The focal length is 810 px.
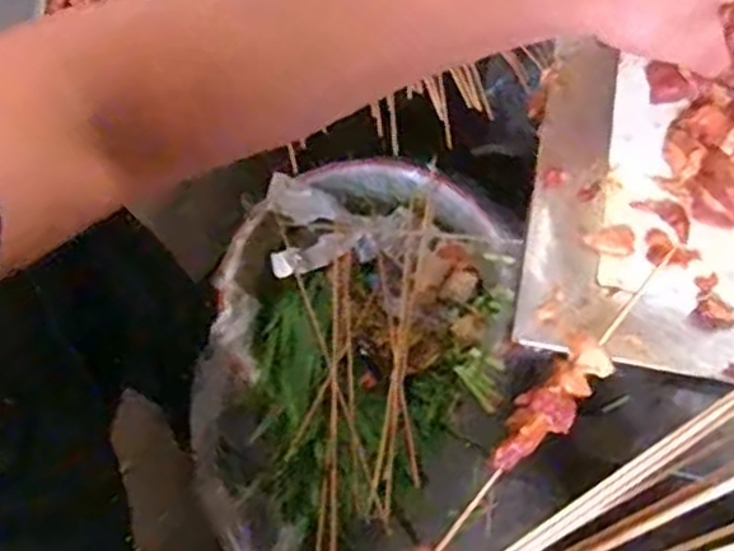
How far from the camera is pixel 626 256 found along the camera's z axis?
0.409 meters

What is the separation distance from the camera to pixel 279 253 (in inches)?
27.63

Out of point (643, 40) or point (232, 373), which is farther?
point (232, 373)

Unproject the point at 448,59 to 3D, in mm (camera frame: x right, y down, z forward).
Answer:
(38, -100, 369)

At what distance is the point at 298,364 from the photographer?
66.9 cm

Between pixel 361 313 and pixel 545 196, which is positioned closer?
pixel 545 196

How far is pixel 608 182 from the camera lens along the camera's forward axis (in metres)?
0.427

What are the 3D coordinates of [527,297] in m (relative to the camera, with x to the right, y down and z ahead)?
(0.080, 0.011, 0.404)

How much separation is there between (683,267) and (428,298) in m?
0.312

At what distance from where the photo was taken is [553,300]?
40.0cm

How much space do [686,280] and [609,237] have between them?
0.142 ft

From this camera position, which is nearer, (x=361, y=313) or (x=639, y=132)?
(x=639, y=132)

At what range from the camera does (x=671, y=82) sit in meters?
0.444

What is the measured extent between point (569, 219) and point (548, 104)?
0.070 meters

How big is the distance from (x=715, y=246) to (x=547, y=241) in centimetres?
8.6

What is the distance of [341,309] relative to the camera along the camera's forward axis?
0.655 m

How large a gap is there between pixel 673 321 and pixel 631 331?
23 mm

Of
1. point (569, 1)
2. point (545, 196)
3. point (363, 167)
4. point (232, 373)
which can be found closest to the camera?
point (569, 1)

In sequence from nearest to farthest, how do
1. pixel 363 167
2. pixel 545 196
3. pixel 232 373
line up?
1. pixel 545 196
2. pixel 232 373
3. pixel 363 167

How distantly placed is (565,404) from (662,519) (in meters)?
0.065

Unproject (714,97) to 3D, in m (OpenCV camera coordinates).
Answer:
(0.192, -0.098, 0.435)

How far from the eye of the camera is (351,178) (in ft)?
2.349

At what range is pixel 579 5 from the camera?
367mm
